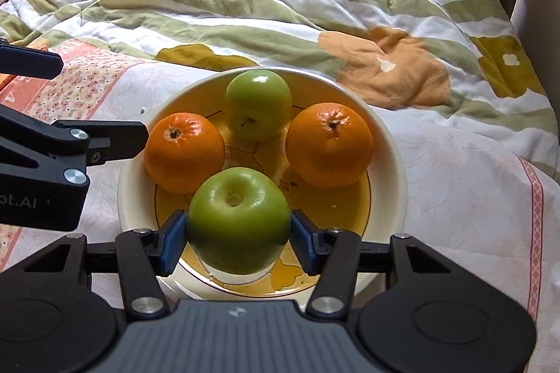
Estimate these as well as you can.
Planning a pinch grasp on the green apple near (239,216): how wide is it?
Best guess: 0.043 meters.
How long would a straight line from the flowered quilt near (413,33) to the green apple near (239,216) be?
Somewhere around 0.658 meters.
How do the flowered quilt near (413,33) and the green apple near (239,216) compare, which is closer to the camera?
The green apple, it seems.
